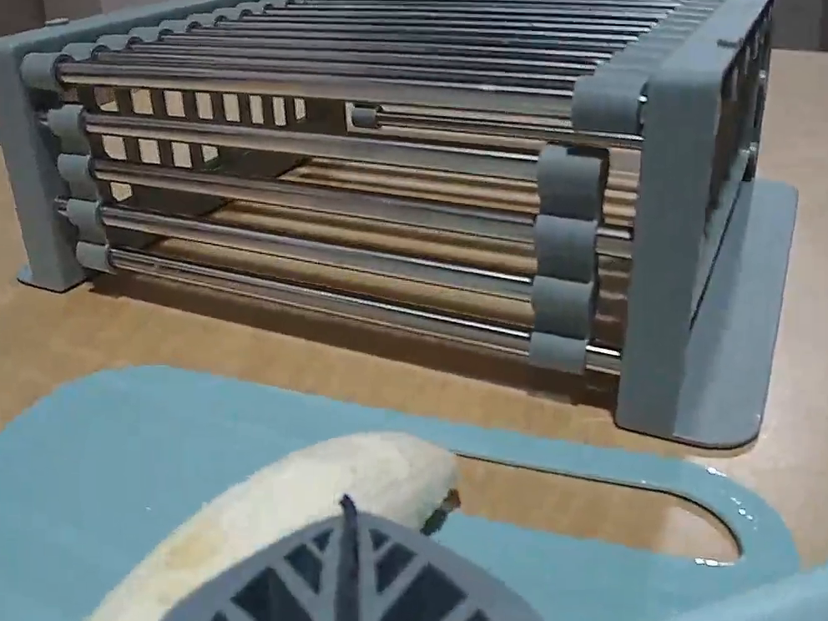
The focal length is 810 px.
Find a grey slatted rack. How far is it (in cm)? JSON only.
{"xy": [477, 225], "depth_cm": 20.2}
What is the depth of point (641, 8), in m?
0.298
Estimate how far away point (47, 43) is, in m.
0.264
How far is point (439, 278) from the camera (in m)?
0.214
